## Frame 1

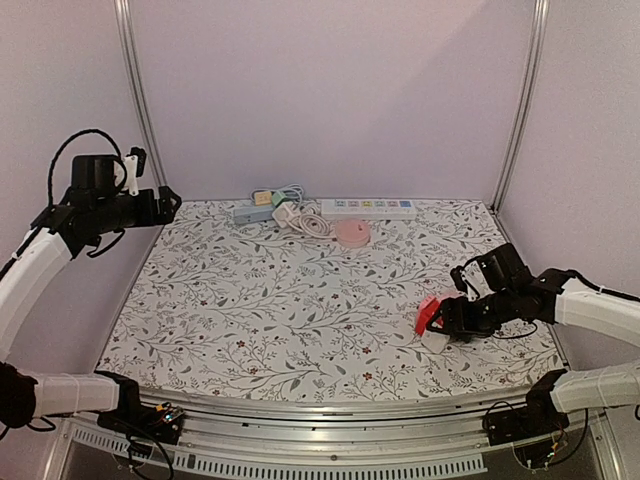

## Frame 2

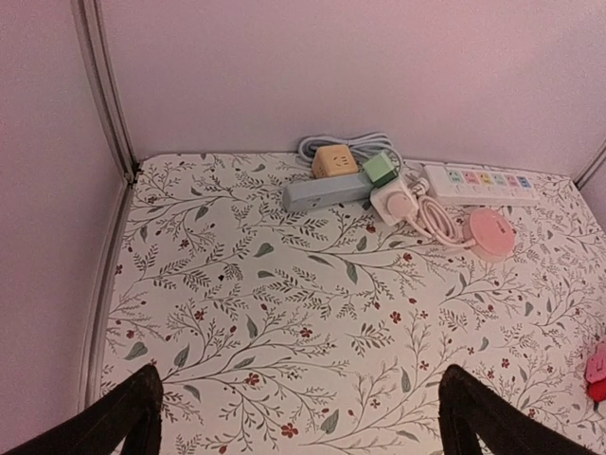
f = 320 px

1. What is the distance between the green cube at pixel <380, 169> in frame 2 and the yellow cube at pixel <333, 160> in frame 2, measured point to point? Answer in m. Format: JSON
{"estimate_m": 0.077}
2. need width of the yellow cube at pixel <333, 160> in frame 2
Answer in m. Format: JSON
{"estimate_m": 0.067}
